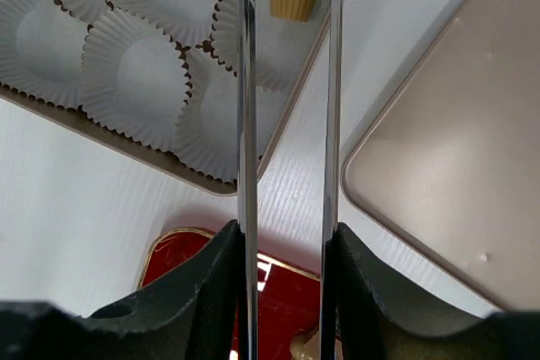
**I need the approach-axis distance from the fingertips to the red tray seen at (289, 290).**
The red tray seen at (289, 290): 5 cm.

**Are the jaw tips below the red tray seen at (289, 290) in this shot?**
No.

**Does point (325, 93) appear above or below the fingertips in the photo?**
Point (325, 93) appears above the fingertips in the photo.

